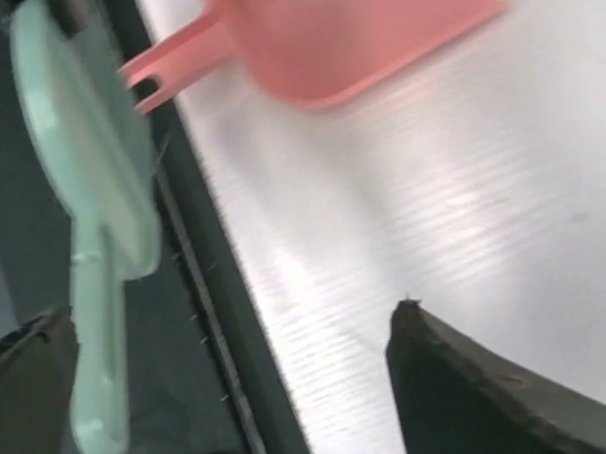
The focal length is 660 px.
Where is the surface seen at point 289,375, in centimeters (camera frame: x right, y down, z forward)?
(-1.0, 8.0, 35.4)

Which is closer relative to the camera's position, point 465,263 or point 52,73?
point 52,73

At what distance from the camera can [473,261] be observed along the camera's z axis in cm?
33.0

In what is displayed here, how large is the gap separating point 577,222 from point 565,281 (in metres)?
0.028

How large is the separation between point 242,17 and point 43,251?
0.196m

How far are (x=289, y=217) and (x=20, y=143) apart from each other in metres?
0.202

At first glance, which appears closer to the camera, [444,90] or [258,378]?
[444,90]

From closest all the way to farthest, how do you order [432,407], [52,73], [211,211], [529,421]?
[529,421], [432,407], [52,73], [211,211]

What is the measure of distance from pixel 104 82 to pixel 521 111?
0.661 ft

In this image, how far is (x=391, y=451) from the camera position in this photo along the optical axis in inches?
13.16

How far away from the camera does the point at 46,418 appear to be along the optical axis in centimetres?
11.9

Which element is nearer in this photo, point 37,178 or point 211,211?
point 211,211

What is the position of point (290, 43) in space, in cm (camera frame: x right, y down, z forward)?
(-0.9, -10.4, 36.8)

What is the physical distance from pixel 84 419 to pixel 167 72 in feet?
0.755

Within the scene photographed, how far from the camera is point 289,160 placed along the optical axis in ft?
1.194

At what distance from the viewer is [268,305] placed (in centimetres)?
36.1

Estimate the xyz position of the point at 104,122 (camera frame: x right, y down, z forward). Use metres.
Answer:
(-0.068, -0.036, 0.214)

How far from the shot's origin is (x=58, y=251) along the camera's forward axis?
410 millimetres

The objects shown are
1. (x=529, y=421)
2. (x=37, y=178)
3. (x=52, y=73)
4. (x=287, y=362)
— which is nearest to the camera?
(x=529, y=421)

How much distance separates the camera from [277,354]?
14.06 inches

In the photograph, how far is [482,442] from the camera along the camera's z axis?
95 millimetres

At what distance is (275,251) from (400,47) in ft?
0.414

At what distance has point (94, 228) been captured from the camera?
20.3 centimetres
